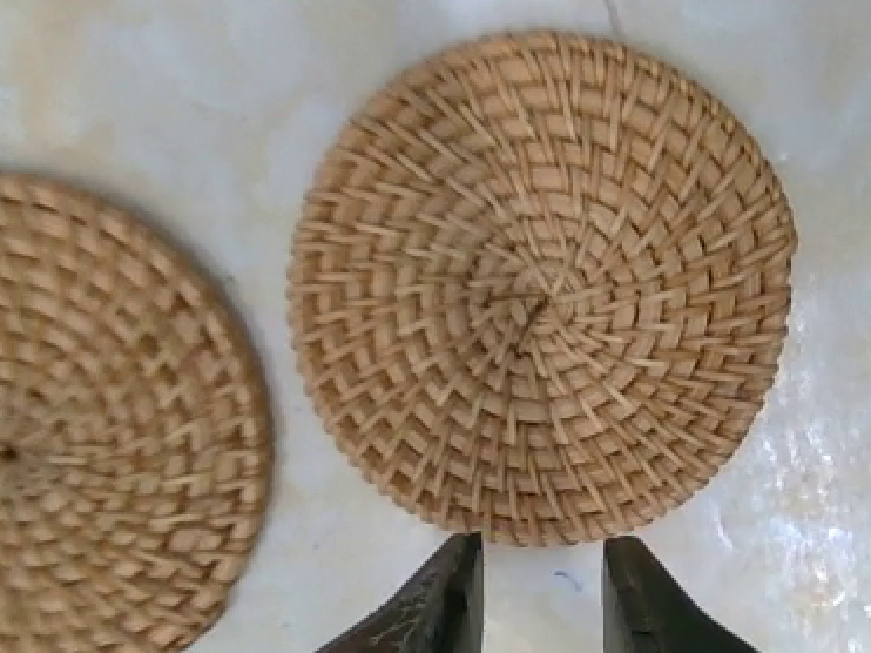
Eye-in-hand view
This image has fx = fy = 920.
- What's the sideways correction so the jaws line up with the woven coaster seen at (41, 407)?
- Close to 10.0 cm to the left.
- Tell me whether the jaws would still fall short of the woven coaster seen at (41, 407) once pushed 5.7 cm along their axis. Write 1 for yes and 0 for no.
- 0
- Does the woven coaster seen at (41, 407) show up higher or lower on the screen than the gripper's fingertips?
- In the image, the woven coaster seen at (41, 407) appears higher than the gripper's fingertips.
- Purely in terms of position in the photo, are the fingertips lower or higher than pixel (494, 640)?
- In the photo, the fingertips appear higher than pixel (494, 640).
